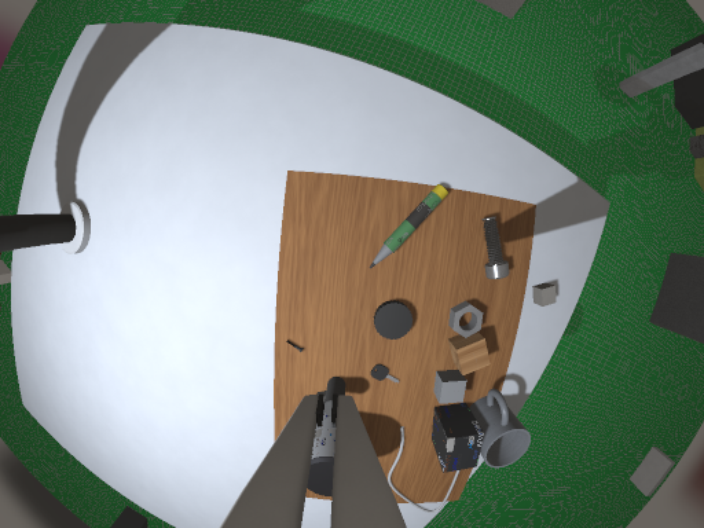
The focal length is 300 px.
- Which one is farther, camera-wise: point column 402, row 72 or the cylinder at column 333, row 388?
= point column 402, row 72
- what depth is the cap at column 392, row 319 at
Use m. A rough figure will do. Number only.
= 0.36
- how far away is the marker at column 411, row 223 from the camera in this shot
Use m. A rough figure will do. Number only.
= 0.34
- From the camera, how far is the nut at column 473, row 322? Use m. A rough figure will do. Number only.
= 0.36
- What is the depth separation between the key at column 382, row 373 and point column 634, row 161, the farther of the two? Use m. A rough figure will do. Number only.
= 0.77
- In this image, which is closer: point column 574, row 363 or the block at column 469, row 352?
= block at column 469, row 352
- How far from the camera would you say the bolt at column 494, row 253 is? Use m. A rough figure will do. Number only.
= 0.34
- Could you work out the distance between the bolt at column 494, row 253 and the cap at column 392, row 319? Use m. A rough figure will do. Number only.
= 0.15
